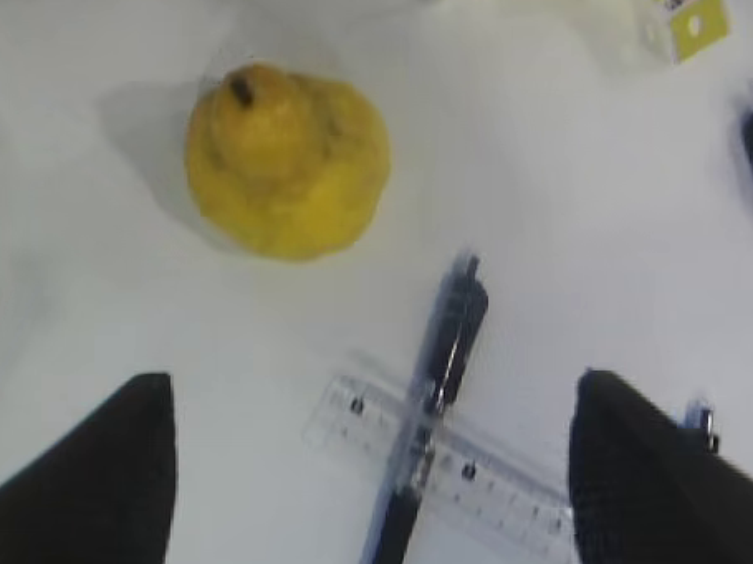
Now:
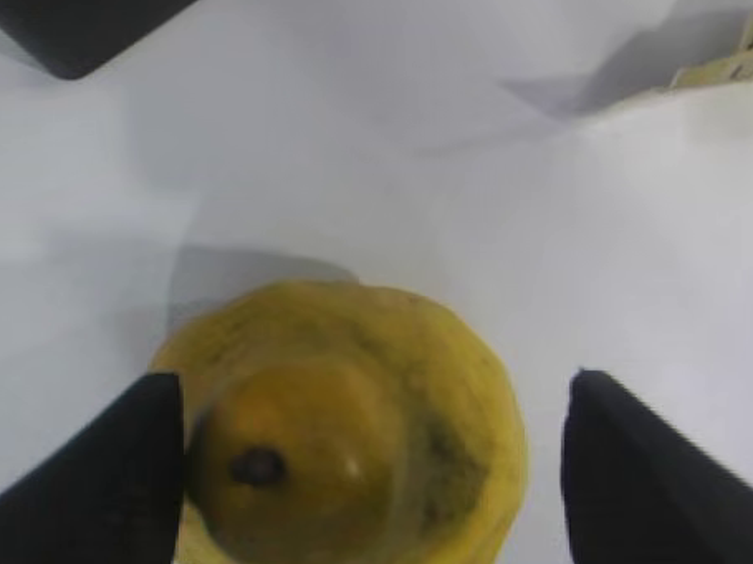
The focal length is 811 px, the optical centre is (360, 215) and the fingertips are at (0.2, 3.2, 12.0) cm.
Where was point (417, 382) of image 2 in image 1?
[323, 101]
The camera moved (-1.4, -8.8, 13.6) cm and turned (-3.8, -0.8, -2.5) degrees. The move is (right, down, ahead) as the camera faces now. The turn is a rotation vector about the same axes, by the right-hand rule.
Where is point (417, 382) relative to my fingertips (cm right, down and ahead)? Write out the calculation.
Same point in image 1: (323, 101)
Lens distortion: small
Corrected for the turn = (323, 101) rotated by (3.8, 0.8, 2.5) degrees = (340, 44)
Disparity in y = 44 - 382 = -338 px
Pixels from centre = 44 - 215 = -171 px
Depth = (focal length * move down - pixels from centre * move ahead) / disparity = (811 * (-8.8) - (-171) * 13.6) / (-338) = (-7136.8 - (-2325.6)) / (-338) = -4811.2 / (-338) = 14.2 cm
Right of the camera = (x - centre x) * depth / focal length = (417 - 360) * 14.2 / 811 = 1.0 cm
Down from the camera = (y - centre y) * depth / focal length = (382 - 215) * 14.2 / 811 = 2.9 cm
From the fingertips = (right, down, depth) - fingertips = (1.0, 2.9, 14.2) - (0.2, 3.2, 12.0) = (0.8, -0.3, 2.2) cm
Between the fingers? no
